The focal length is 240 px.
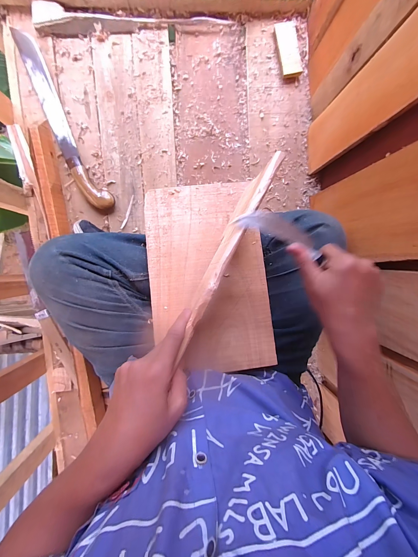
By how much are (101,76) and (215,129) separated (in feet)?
0.97

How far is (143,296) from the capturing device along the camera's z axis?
0.43 metres

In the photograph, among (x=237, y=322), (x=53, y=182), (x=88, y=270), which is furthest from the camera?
(x=53, y=182)

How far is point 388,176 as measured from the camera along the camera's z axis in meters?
0.36

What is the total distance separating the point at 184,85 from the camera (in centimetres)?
57.3

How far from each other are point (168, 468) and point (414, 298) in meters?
0.38

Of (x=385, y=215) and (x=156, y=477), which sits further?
(x=385, y=215)

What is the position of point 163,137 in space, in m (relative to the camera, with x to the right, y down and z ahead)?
(-0.112, -0.345, 0.580)

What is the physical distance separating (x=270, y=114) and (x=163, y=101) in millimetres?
264

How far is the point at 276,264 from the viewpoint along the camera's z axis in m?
0.43

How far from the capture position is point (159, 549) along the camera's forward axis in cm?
17.2

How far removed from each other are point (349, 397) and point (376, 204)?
0.30 metres

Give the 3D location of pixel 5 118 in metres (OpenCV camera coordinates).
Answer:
(-0.460, -0.361, 0.538)

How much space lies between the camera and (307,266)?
296 mm

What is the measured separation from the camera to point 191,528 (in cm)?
18.6

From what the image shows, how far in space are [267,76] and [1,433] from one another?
6.478 feet

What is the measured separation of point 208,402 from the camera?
31.9 centimetres

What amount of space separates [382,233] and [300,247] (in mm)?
194

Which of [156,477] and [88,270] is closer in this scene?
[156,477]

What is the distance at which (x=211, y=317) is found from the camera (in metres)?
0.41

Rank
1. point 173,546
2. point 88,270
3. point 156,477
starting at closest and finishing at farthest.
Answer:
1. point 173,546
2. point 156,477
3. point 88,270

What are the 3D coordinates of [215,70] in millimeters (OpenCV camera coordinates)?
(16, -505, 576)
